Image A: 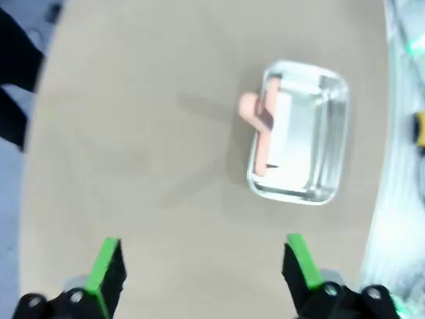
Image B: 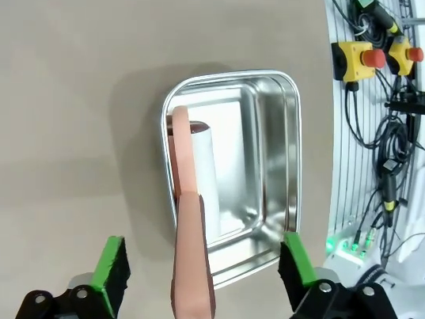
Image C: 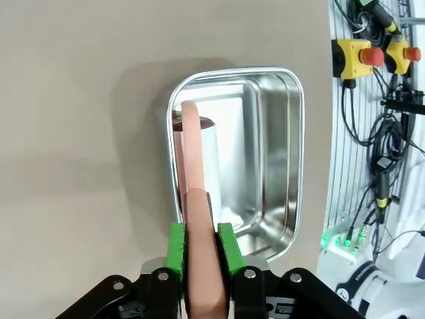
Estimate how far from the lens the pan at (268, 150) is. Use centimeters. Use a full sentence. The pan at (268, 150) is at a depth of 29.1 centimetres.
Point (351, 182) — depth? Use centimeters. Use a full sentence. Point (351, 182) appears at a camera distance of 66.9 centimetres.
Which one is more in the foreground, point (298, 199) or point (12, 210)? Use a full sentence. Of point (298, 199) and point (12, 210), the camera is closer to point (12, 210).
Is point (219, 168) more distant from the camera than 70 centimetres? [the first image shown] no
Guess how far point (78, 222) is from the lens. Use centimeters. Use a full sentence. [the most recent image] The range from the camera to point (78, 222) is 22.8 centimetres.
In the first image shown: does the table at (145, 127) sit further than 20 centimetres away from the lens yes
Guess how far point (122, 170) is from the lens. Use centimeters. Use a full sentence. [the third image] In camera coordinates, point (122, 170) has a depth of 23.8 centimetres.
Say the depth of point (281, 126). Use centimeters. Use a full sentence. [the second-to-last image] Point (281, 126) lies at roughly 26.7 centimetres from the camera.
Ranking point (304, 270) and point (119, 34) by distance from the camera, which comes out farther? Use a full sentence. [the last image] Between point (304, 270) and point (119, 34), the more distant from the lens is point (119, 34).
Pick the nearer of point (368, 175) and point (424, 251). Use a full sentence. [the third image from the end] Of point (368, 175) and point (424, 251), the lower depth value goes to point (368, 175).
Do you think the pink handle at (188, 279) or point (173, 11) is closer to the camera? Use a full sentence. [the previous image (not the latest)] Comparing the pink handle at (188, 279) with point (173, 11), the nearer to the camera is the pink handle at (188, 279).
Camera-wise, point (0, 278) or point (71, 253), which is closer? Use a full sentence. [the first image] Measured from the camera, the closer of point (0, 278) and point (71, 253) is point (71, 253).
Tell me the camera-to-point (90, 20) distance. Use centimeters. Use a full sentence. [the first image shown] The z-distance from the camera to point (90, 20) is 41.6 centimetres.
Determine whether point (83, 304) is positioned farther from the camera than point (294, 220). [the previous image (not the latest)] no
